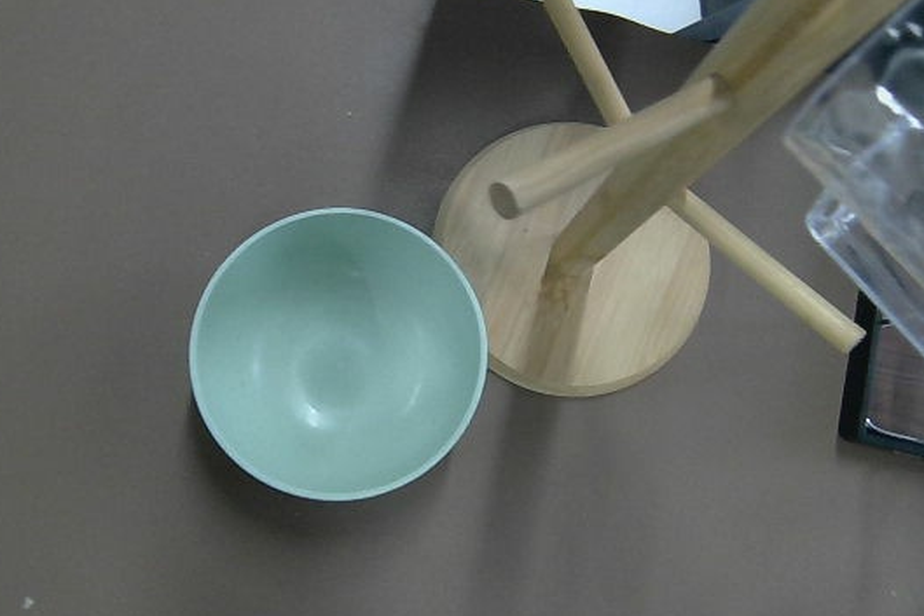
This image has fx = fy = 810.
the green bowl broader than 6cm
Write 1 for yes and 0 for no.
1
